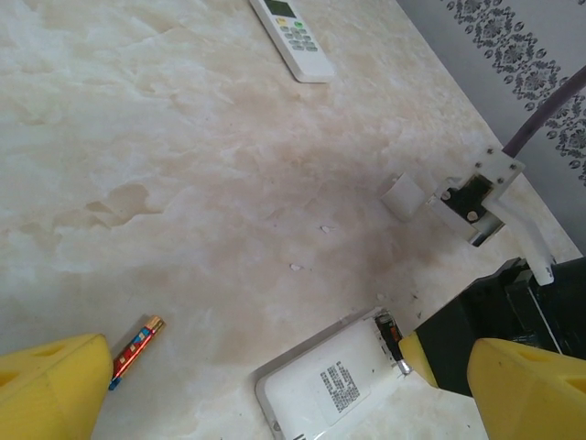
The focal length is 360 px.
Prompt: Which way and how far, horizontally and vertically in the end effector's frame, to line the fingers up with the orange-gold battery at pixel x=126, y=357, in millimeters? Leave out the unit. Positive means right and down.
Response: -85, 74

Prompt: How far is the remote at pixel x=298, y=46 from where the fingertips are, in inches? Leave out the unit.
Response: 14.9

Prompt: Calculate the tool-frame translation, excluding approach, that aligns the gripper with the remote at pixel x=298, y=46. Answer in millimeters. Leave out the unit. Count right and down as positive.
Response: 9, -73

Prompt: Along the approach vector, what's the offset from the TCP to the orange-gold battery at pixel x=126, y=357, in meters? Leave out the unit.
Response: 0.067

